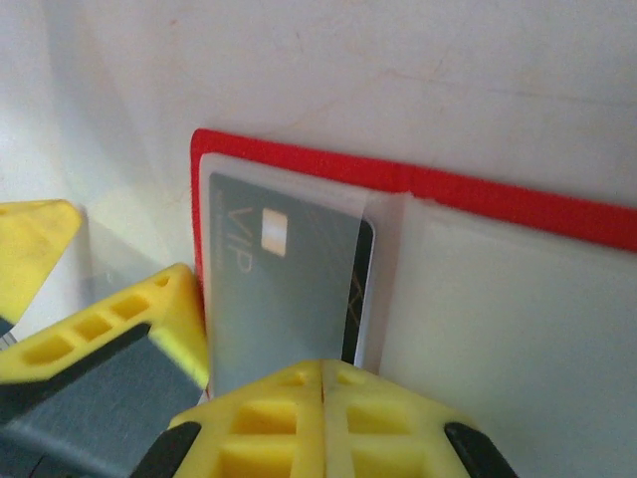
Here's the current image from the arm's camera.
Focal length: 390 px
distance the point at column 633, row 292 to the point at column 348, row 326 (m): 0.056
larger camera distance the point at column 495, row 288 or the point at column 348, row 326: point at column 348, row 326
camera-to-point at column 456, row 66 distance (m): 0.072
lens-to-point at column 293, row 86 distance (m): 0.096
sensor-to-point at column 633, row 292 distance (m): 0.061
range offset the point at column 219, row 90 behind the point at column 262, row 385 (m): 0.036
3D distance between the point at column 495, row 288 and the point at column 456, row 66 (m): 0.042
